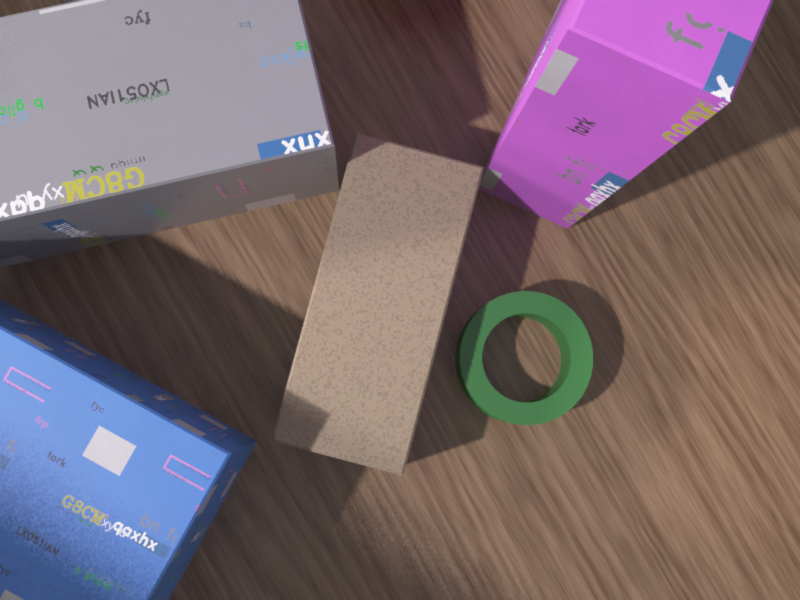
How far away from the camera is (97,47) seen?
0.33 m

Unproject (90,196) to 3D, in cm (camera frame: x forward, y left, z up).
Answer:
(32.3, 9.4, 3.1)

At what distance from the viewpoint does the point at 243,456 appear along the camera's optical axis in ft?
1.21

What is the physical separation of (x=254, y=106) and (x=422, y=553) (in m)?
0.17

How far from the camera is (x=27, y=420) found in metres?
0.31

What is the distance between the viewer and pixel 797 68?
1.355 feet

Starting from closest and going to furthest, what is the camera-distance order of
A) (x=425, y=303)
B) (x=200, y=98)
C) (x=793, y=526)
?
(x=200, y=98) → (x=425, y=303) → (x=793, y=526)

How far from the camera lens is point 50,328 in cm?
38.7

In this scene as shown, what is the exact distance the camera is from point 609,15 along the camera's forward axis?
22.6 cm

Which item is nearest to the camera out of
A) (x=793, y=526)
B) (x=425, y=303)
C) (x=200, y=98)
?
(x=200, y=98)

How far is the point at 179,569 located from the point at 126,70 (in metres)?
0.17

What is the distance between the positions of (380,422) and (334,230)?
0.07 m

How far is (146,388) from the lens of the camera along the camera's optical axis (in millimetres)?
363

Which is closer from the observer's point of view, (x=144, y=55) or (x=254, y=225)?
(x=144, y=55)

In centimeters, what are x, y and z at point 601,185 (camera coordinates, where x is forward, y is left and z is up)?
(32.8, -6.2, 3.5)

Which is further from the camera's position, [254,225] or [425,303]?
[254,225]

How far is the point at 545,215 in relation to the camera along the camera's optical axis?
39.8 cm

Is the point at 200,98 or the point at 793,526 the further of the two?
the point at 793,526

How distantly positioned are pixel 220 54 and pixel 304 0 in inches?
3.56

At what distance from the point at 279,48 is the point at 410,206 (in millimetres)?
69

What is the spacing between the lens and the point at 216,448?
313mm

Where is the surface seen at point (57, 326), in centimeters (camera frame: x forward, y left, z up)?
(39.4, 12.7, -1.0)

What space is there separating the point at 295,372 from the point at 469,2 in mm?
162
